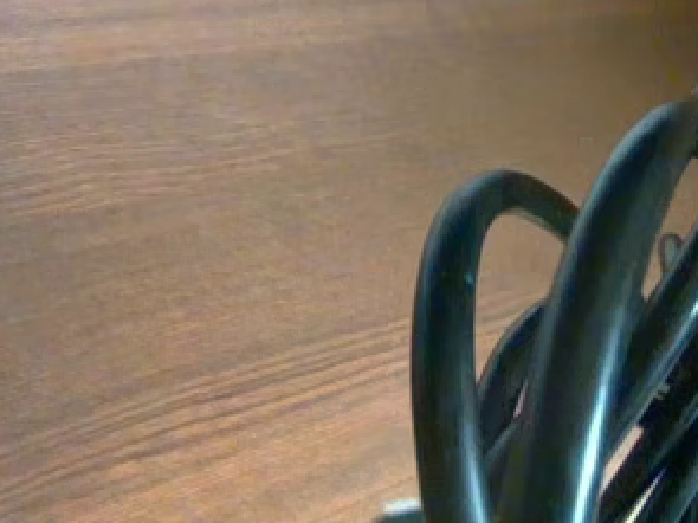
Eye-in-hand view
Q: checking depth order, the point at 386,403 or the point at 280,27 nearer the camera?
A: The point at 386,403
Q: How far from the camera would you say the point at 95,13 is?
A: About 59.5 cm
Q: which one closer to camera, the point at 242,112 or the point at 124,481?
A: The point at 124,481
